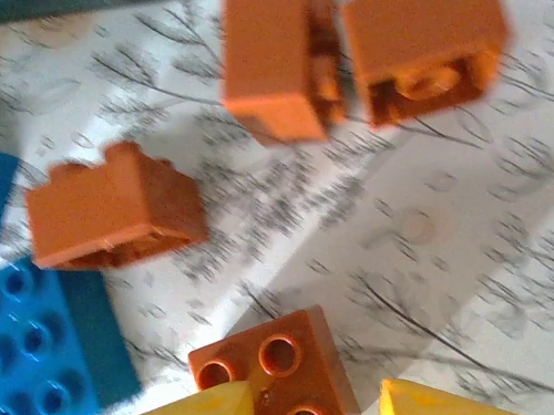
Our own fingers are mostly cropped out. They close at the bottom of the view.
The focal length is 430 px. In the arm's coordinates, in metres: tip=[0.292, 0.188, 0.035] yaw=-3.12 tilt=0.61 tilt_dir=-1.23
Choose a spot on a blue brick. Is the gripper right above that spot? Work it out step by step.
Blue brick: at (32, 351)
Spot straight below the gripper: (319, 401)
Gap right in the picture ~ -0.074 m
Gap up in the picture ~ 0.011 m
Picture right, in the arm's axes = (cos(yaw), sin(yaw)) = (cos(-3.12), sin(-3.12)) = (-1.000, -0.022)
Picture up, in the arm's axes = (-sin(yaw), cos(yaw)) = (0.022, -1.000)
Move = gap right * picture right + gap up * picture up = -0.074 * (-1.000, -0.022) + 0.011 * (0.022, -1.000) = (0.074, -0.009) m
Target = tip + move = (0.292, 0.188) + (0.074, -0.009) = (0.366, 0.179) m
Distance to move = sqrt(0.074**2 + (-0.009)**2) = 0.075 m
Lined up (within 0.02 m)? 0.075 >= 0.02, so no
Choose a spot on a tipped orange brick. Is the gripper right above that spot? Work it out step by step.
Tipped orange brick: at (116, 213)
Spot straight below the gripper: (319, 401)
Gap right in the picture ~ -0.043 m
Gap up in the picture ~ 0.043 m
Picture right, in the arm's axes = (cos(yaw), sin(yaw)) = (cos(-3.12), sin(-3.12)) = (-1.000, -0.022)
Picture up, in the arm's axes = (-sin(yaw), cos(yaw)) = (0.022, -1.000)
Move = gap right * picture right + gap up * picture up = -0.043 * (-1.000, -0.022) + 0.043 * (0.022, -1.000) = (0.044, -0.042) m
Target = tip + move = (0.292, 0.188) + (0.044, -0.042) = (0.336, 0.146) m
Distance to move = sqrt(0.044**2 + (-0.042)**2) = 0.061 m
Lined up (within 0.02 m)? 0.061 >= 0.02, so no
